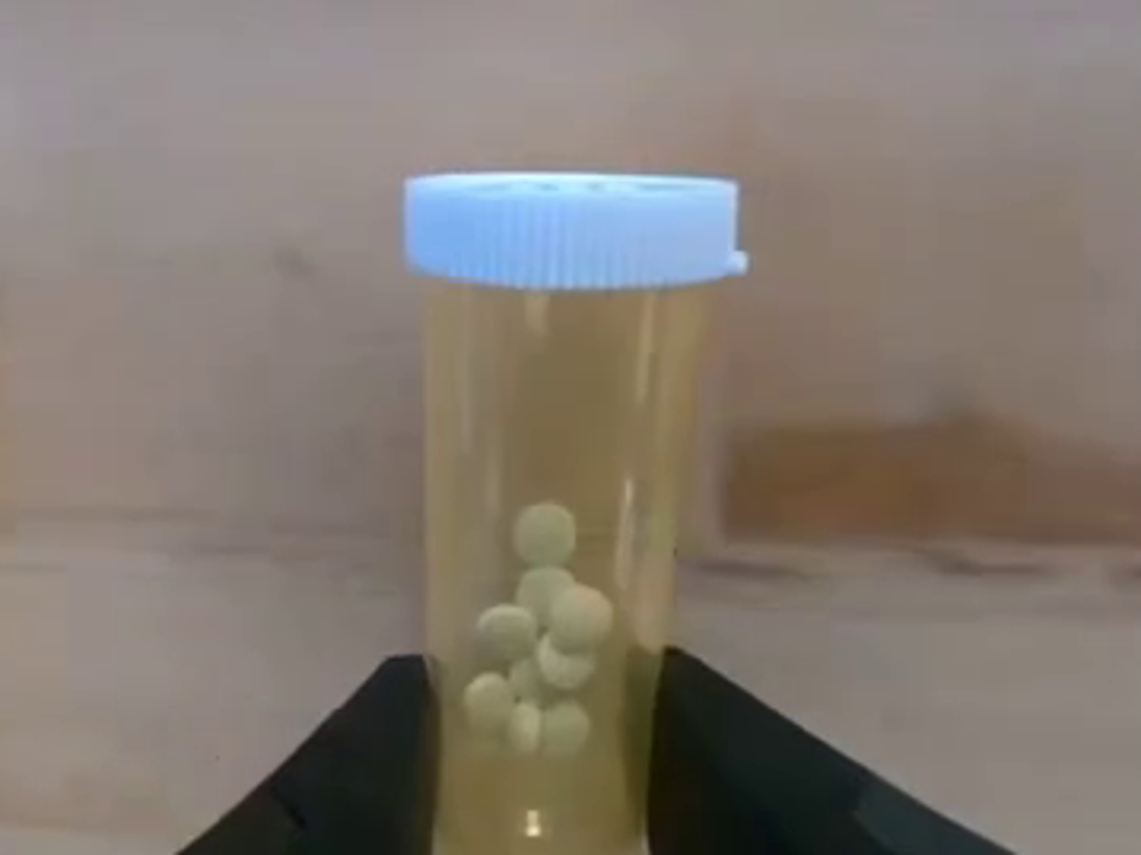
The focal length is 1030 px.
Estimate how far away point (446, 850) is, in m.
0.103
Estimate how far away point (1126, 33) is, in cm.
9.0
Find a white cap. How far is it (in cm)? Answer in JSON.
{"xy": [510, 230], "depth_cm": 8.0}
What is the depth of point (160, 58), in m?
0.106
